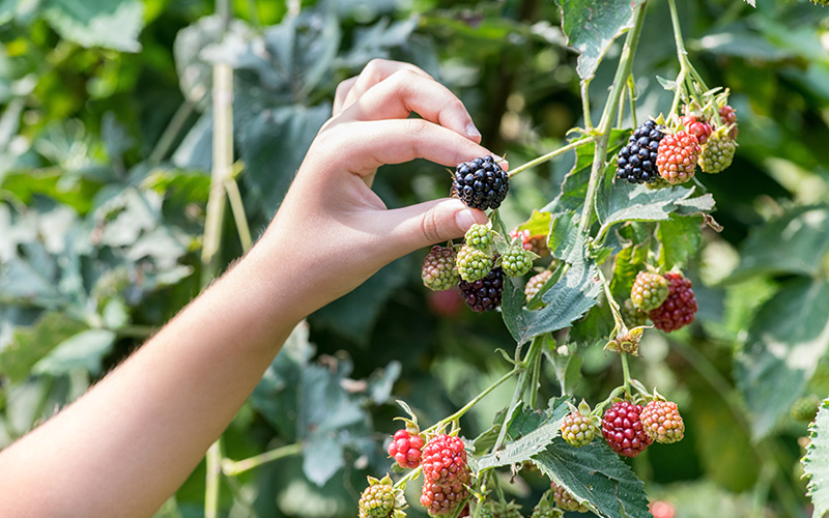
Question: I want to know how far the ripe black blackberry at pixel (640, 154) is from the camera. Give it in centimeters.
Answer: About 38.6 centimetres

